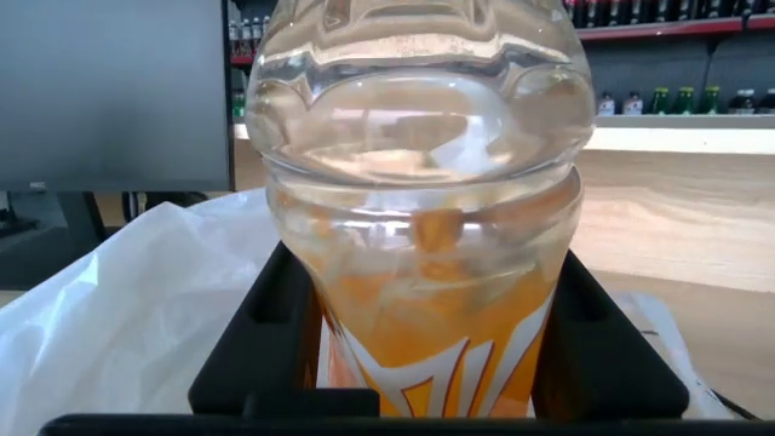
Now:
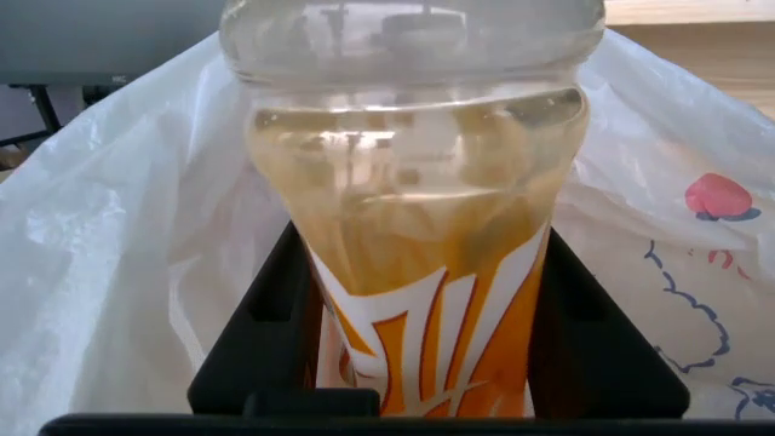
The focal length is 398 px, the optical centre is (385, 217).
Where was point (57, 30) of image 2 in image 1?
out of view
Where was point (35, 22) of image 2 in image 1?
out of view
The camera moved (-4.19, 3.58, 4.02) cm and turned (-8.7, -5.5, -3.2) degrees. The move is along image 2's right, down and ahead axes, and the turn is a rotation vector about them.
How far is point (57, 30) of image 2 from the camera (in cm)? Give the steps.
Match in image 1: out of view, so can't triangulate
Depth ≈ 48.9 cm
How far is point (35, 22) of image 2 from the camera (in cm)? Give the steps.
Match in image 1: out of view, so can't triangulate
Depth ≈ 49.0 cm
